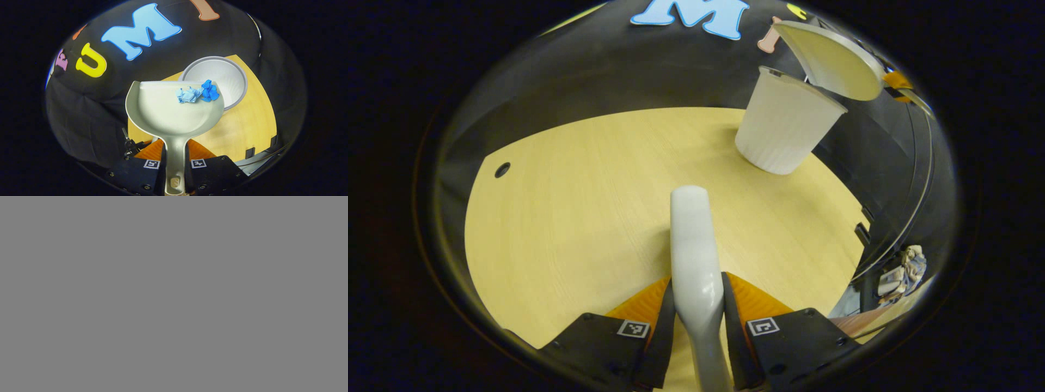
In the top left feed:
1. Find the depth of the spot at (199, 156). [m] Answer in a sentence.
The estimated depth of the spot at (199, 156) from the camera is 0.077 m.
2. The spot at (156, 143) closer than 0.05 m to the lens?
no
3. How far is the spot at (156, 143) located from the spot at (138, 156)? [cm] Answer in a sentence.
The 3D distance between the spot at (156, 143) and the spot at (138, 156) comes to 4.0 cm.
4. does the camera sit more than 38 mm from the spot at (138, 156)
yes
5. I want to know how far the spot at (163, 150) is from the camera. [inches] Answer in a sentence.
In camera coordinates, the spot at (163, 150) has a depth of 3.7 in.
